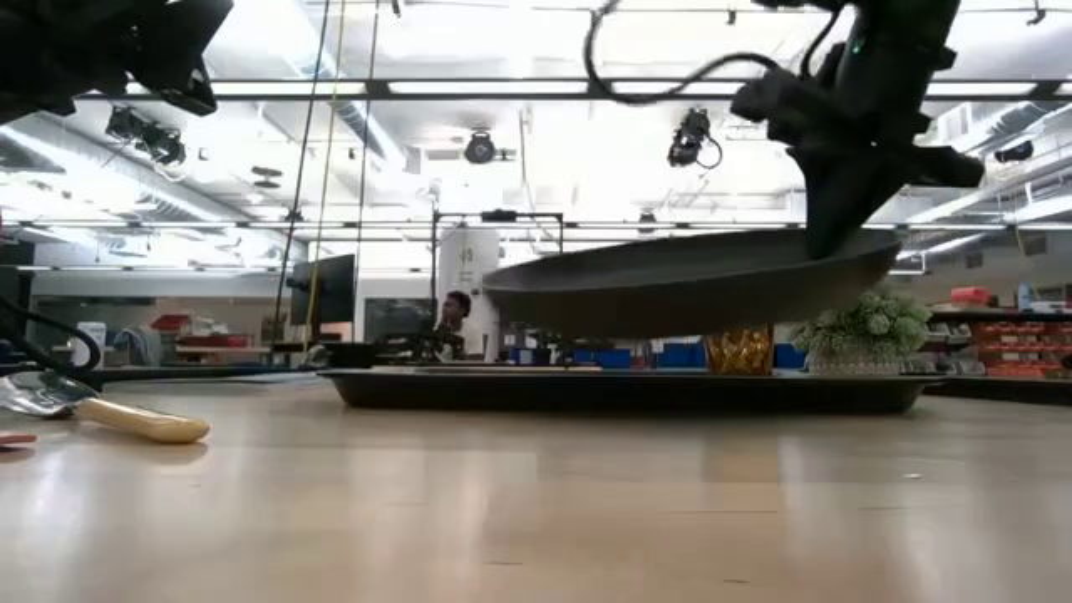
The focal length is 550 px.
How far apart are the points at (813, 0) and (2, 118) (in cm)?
54.1
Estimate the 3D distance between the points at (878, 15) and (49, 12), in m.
0.49
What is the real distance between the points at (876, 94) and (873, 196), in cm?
6.5
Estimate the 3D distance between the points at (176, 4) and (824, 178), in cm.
45.5
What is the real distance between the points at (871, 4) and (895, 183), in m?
0.12
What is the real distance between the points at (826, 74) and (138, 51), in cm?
47.6
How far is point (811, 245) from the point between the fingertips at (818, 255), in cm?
0.9
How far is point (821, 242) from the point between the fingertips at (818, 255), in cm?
1.4
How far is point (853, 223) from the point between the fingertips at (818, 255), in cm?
3.1
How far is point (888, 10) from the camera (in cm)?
34.8
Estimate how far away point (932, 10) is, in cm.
33.9
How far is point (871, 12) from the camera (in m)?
0.36
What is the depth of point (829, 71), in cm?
38.6
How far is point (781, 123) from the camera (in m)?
0.42
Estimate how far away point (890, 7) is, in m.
0.35
